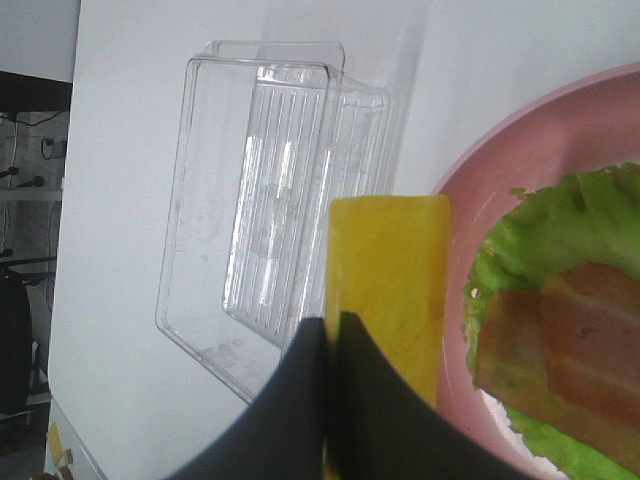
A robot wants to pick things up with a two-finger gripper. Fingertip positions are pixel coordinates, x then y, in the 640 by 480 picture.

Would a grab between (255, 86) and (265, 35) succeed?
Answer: Yes

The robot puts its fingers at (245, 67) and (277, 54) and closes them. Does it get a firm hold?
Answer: No

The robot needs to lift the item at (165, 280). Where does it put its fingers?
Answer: [[254, 93], [255, 30]]

